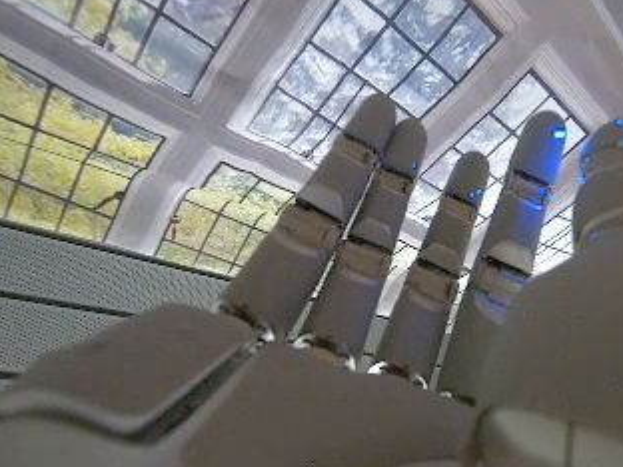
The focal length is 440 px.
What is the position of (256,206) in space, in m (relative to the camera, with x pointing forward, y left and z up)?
(0.698, 0.072, 0.034)

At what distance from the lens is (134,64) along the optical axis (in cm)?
52.8

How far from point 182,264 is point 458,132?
1.610 feet

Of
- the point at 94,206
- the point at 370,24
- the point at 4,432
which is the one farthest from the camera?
the point at 94,206

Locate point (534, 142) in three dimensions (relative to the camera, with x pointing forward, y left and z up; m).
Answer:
(0.132, -0.071, 0.027)

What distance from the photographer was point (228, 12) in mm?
478

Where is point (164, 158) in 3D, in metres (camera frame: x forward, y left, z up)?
(0.624, 0.172, 0.083)

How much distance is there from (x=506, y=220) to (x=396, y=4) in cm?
40.3

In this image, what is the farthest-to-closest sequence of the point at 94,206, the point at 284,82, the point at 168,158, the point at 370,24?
1. the point at 94,206
2. the point at 168,158
3. the point at 284,82
4. the point at 370,24

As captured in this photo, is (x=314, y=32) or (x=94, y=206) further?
(x=94, y=206)

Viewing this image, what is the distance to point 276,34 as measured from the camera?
49.2 centimetres

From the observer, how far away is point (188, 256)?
2.594 feet

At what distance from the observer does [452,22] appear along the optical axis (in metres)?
0.475

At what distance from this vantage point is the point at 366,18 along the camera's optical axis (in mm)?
475

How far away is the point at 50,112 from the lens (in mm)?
578

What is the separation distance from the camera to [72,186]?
66.9 centimetres

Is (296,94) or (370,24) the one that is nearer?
(370,24)

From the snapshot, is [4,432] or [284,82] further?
[284,82]

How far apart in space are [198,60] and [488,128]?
355 mm

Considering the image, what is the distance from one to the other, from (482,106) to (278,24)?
0.260 meters

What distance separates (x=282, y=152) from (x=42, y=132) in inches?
10.20

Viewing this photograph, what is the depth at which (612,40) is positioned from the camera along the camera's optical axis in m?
0.501

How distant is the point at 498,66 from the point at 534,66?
0.161 feet
